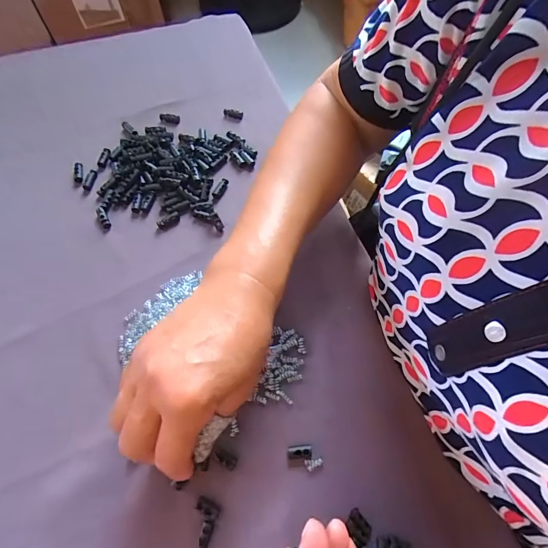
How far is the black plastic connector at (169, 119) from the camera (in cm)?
44.8
